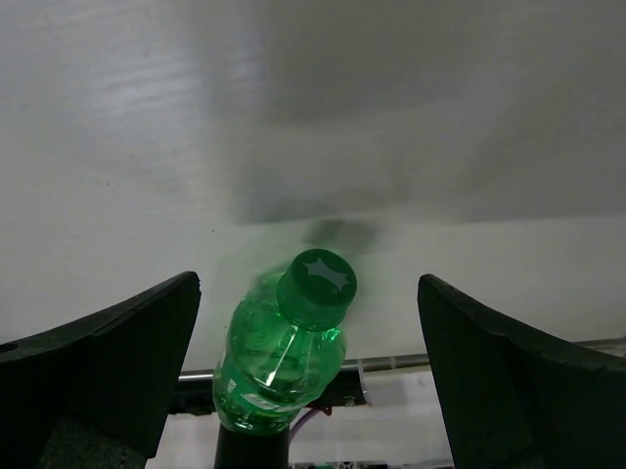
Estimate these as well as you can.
- the green bottle @ x=285, y=362 left-right offset relative to the gripper: Left by 1 centimeter.
- lens-to-green bottle @ x=285, y=362 distance: 18 centimeters.
